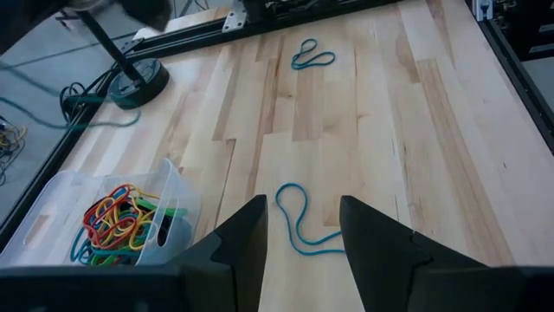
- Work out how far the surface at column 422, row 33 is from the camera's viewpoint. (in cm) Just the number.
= 43.7
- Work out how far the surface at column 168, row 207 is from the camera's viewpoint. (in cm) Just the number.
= 32.5
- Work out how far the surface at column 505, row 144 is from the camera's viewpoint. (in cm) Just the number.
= 29.8
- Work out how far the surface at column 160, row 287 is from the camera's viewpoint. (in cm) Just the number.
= 3.5
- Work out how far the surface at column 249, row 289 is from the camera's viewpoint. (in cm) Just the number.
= 7.3
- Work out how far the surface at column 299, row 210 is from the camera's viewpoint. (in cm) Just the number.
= 32.4
